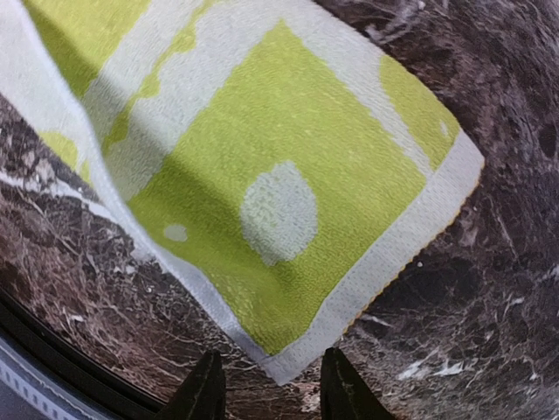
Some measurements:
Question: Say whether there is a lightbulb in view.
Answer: No, there's no lightbulb.

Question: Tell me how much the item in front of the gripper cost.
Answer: I can't tell its price from a photo.

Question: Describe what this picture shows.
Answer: A green and white patterned towel lies on a dark, marbled surface with white veins, with two black gripper fingertips at the bottom edge near one of its corners.

Question: i need the depth for the spot at pixel x=171, y=263
Answer: The camera is 118 mm from the spot at pixel x=171, y=263.

